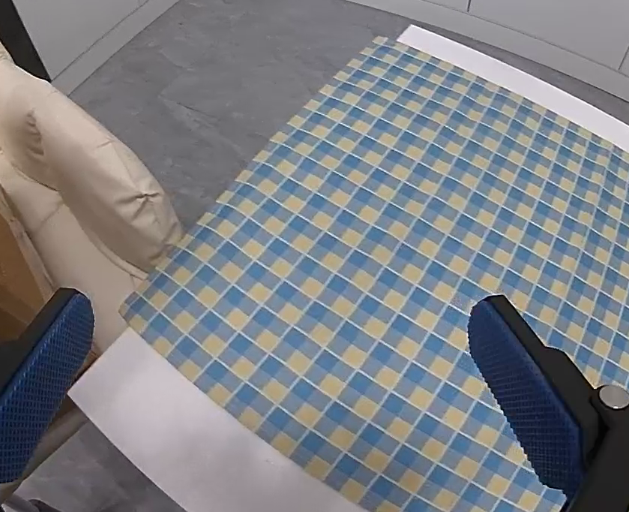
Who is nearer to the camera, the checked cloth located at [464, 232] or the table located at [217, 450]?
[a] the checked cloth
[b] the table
b
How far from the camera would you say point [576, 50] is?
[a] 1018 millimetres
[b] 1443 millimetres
a
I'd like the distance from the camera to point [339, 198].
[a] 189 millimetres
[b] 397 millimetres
b
